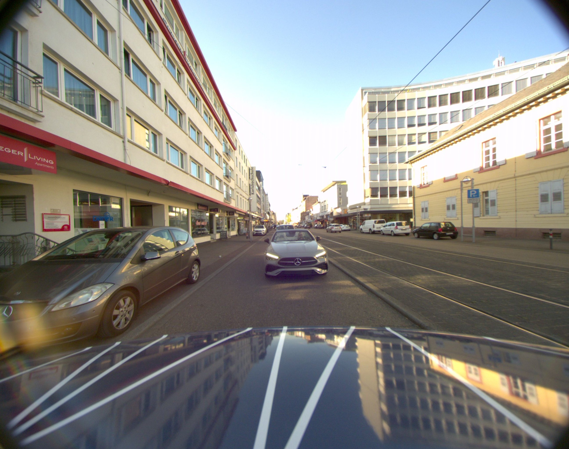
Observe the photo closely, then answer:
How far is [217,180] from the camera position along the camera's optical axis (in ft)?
72.9

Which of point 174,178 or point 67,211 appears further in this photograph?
point 174,178

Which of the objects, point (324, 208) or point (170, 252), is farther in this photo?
point (324, 208)

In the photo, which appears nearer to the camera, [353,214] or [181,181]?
[181,181]

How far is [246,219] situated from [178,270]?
1109 inches

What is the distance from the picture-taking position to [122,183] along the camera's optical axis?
24.3 feet

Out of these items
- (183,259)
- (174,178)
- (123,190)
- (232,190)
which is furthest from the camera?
(232,190)

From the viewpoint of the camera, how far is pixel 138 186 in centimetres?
809

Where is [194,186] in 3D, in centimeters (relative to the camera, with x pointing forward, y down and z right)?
(1519, -306, -692)

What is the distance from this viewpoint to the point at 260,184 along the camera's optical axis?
220 ft

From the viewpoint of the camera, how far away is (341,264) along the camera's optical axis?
7650mm

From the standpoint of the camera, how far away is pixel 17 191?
5.14 m

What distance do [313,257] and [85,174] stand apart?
7.26 meters

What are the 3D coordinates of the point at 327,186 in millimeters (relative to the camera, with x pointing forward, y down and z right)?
(70231, -14151, 14757)

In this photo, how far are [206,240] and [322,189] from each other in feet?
212

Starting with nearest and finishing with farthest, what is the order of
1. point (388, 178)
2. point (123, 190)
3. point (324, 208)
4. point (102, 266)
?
point (102, 266) → point (123, 190) → point (388, 178) → point (324, 208)

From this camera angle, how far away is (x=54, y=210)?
5.77 metres

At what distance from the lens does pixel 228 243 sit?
18.9 m

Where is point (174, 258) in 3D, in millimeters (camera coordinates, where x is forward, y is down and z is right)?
(4528, 722, -2521)

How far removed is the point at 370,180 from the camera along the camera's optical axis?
37397 millimetres

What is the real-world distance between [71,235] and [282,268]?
6689 millimetres

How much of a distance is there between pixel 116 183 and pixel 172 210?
713 cm

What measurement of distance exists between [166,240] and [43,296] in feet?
7.33
